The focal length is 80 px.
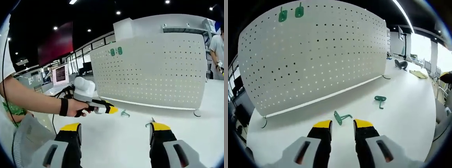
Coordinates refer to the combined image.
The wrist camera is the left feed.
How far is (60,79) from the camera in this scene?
81.5cm

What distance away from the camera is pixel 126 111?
0.416m

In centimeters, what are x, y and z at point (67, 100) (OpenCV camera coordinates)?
(-14.9, 5.3, 24.5)

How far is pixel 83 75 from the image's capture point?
2764 millimetres

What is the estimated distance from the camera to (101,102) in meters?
0.334

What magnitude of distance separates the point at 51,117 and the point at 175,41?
82.3 cm

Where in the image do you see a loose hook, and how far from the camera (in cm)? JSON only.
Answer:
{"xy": [125, 114], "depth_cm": 39.4}

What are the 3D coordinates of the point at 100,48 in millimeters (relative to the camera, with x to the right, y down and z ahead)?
(-76, -234, 505)

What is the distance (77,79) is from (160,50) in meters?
0.354

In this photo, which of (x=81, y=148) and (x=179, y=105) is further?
(x=179, y=105)

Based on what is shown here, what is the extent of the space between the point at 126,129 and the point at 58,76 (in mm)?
900

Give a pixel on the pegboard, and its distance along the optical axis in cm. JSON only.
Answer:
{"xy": [153, 71], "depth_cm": 35.2}

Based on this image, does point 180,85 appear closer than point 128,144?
No

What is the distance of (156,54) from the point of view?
317 millimetres

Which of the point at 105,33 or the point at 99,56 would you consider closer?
the point at 99,56

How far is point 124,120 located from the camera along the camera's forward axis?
0.352m

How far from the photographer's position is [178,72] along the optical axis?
0.907 ft

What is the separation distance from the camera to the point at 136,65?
1.301 feet

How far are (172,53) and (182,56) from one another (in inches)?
2.00
